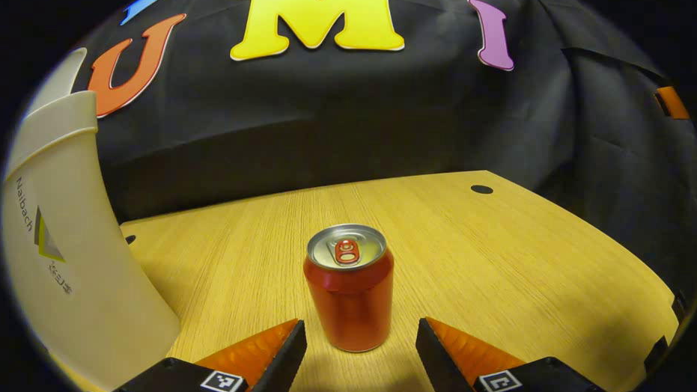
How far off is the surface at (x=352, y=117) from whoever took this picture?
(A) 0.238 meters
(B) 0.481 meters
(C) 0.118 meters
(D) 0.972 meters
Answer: (B)
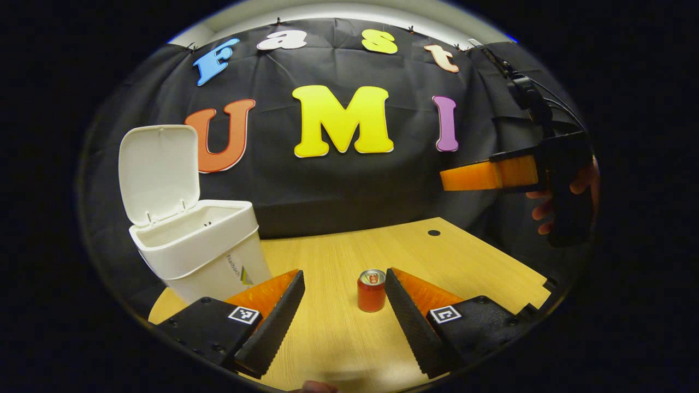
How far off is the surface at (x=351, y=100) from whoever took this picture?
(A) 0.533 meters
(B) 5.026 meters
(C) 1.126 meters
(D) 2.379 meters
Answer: (A)
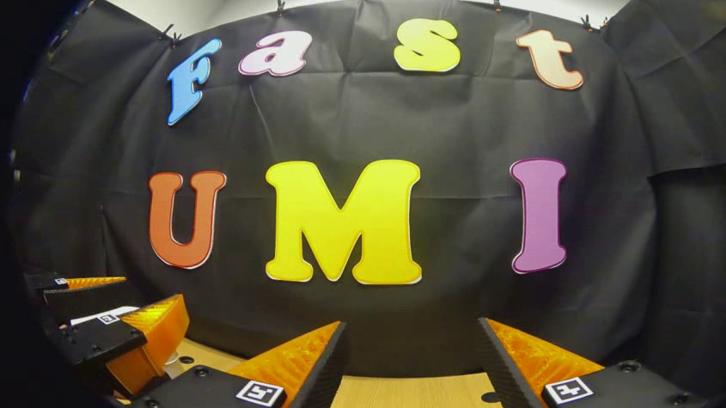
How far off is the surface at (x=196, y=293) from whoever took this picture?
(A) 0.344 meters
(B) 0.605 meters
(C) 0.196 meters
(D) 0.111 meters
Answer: (B)
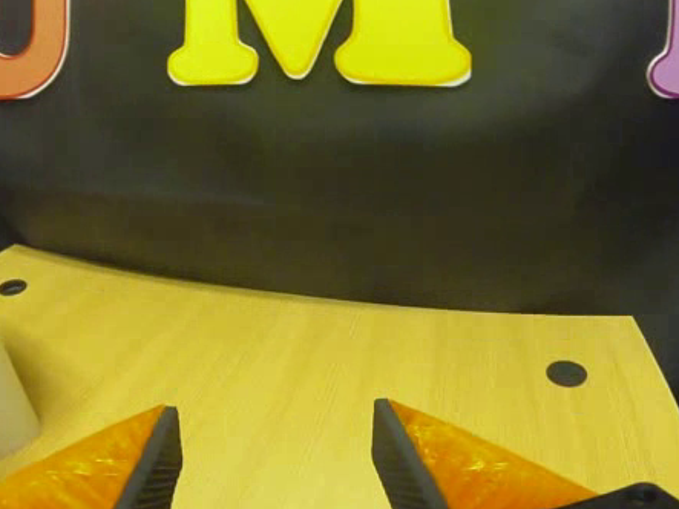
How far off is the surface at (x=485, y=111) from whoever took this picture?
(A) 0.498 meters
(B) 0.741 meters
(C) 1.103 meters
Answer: (A)
